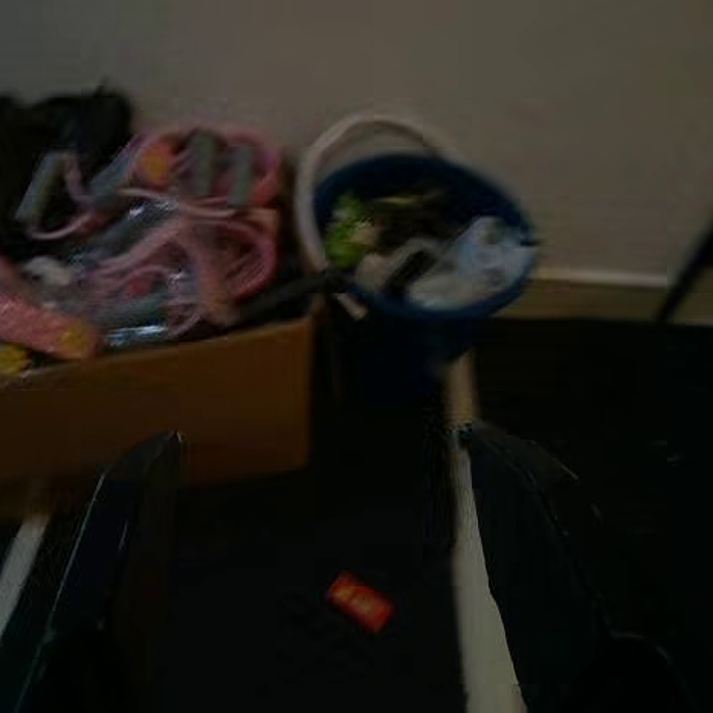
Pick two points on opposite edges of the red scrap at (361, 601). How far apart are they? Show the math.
Physical size ≈ 8.4 cm
Opposite edges: (334, 582), (387, 621)
Size in the image = √((387 - 334)² + (621 - 582)²) = 66 px
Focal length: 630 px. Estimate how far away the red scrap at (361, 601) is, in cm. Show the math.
Depth = focal length × physical size / size in the image = 630 × 8.4 / 66 = 80.2 cm
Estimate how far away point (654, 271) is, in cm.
110.2
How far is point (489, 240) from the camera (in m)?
0.874
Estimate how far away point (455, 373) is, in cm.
109.7
